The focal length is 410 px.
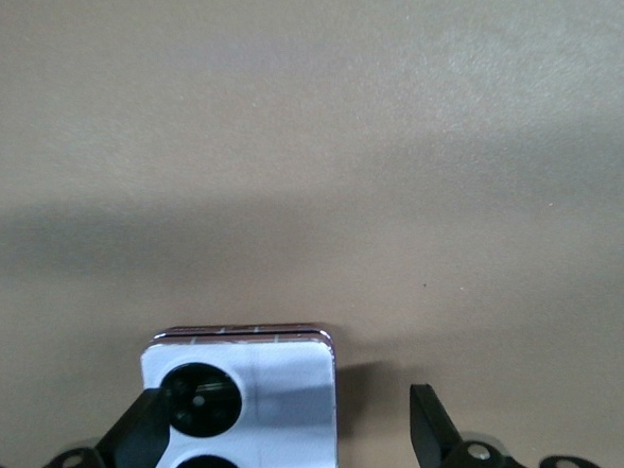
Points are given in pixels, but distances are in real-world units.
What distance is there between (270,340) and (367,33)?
11.7 cm

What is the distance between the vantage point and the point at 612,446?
0.173 meters

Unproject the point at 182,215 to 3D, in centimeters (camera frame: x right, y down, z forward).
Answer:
(-5.0, -0.7, 16.0)

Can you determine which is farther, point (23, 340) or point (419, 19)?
point (23, 340)

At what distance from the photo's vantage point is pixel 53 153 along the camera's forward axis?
0.516 ft

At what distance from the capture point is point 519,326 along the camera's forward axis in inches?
6.46

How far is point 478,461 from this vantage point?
0.324 ft

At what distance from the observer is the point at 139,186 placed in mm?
159

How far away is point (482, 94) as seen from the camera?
14.9cm

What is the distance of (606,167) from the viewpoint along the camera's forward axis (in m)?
0.152

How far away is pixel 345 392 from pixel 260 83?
128mm

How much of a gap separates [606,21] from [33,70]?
0.677ft

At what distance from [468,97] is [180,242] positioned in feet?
0.399

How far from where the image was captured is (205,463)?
159 mm

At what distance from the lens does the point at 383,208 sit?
157 millimetres

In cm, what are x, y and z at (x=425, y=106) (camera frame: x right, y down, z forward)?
(4.1, -4.7, 15.0)

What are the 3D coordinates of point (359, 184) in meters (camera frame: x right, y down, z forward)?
(0.018, -0.019, 0.156)

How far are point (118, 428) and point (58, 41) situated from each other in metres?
0.135

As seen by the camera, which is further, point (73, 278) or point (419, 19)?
point (73, 278)

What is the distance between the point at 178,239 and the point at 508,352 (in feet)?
0.465

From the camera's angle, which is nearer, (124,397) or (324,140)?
(324,140)
